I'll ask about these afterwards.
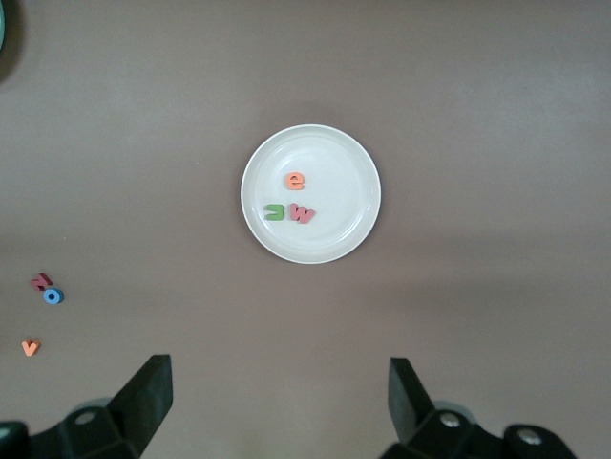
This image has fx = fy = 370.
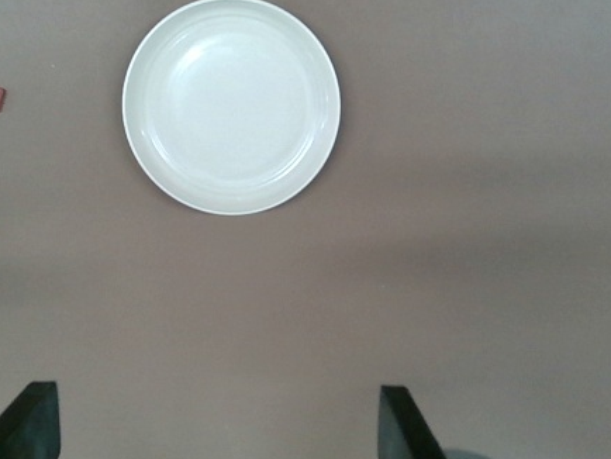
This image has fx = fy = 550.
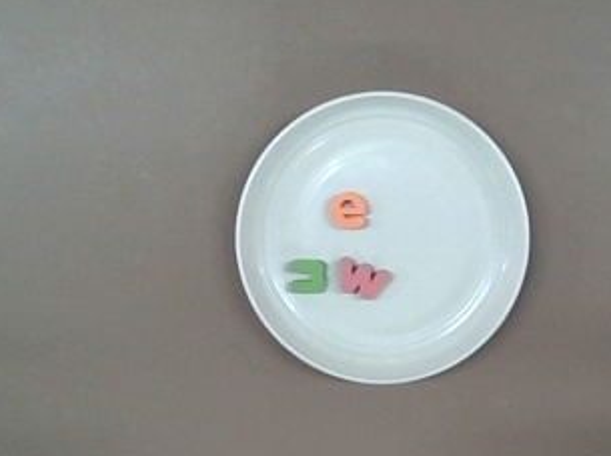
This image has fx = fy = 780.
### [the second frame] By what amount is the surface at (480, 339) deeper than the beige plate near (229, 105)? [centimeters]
10.3

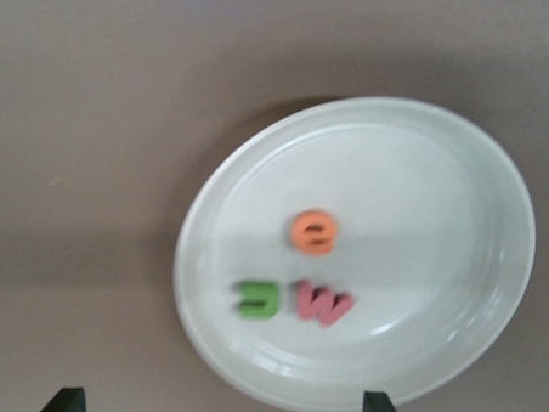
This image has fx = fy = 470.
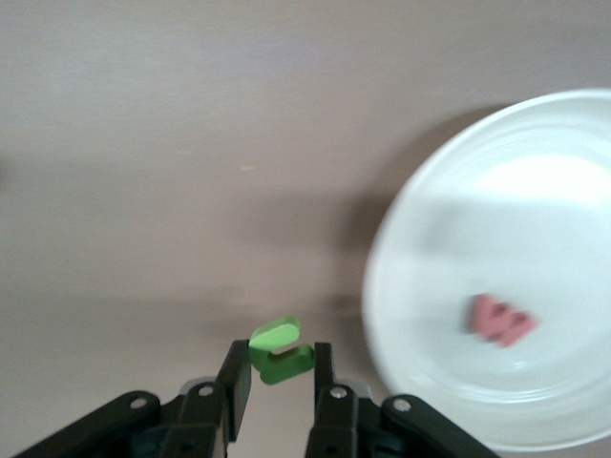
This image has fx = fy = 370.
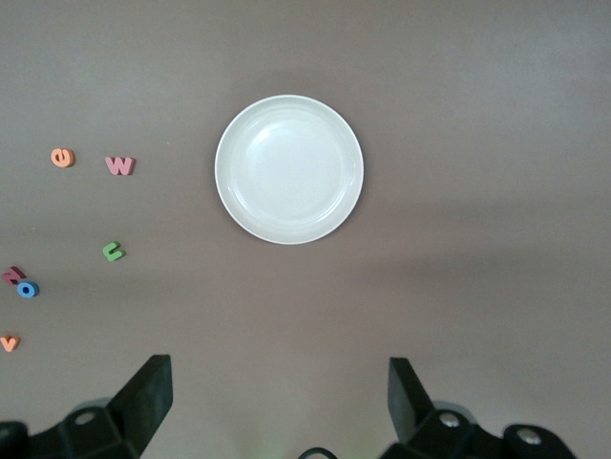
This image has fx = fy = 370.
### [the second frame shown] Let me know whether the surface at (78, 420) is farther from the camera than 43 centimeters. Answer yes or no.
Yes.

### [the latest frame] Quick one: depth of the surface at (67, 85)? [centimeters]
48.7

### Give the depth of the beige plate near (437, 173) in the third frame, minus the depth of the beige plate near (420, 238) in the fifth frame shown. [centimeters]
33.5

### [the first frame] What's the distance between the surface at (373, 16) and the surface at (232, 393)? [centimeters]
61.4

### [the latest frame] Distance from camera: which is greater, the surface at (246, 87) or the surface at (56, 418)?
surface at (56, 418)

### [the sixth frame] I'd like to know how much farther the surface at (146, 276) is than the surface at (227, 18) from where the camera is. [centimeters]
8.8

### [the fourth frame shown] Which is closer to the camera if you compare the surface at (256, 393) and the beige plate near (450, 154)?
beige plate near (450, 154)

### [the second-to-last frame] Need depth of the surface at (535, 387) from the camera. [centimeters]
22.5

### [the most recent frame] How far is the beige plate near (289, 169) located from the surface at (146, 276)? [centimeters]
27.1

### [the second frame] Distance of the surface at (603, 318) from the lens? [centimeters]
61.4

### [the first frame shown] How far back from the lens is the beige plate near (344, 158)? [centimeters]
52.9

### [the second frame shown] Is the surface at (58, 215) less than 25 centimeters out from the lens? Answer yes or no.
No.

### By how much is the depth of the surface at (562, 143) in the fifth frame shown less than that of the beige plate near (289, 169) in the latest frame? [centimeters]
32.3

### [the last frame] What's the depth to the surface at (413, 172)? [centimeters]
51.9

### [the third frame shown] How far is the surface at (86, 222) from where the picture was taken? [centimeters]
57.1

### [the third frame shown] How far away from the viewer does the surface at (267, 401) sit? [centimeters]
56.7

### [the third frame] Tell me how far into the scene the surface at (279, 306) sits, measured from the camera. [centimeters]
54.9

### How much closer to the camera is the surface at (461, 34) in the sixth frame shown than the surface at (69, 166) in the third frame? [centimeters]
9.5

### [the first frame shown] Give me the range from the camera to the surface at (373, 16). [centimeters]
50.2

